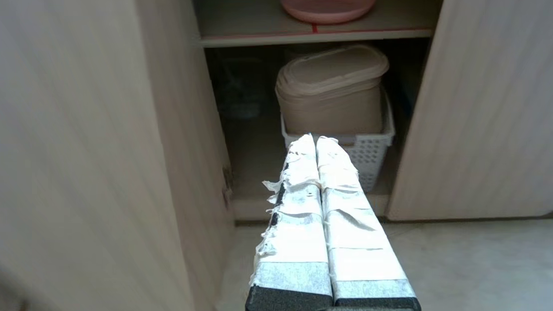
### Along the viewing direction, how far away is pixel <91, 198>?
31.4 cm

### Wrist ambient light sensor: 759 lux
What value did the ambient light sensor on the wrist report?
The ambient light sensor reported 759 lux.

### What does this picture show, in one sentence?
A gripper with two white-wrapped fingers points toward an open wooden cabinet that holds a beige lidded container in a white basket, with a pink dish on the shelf above.

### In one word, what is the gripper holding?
Nothing

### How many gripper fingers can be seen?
Two fingers

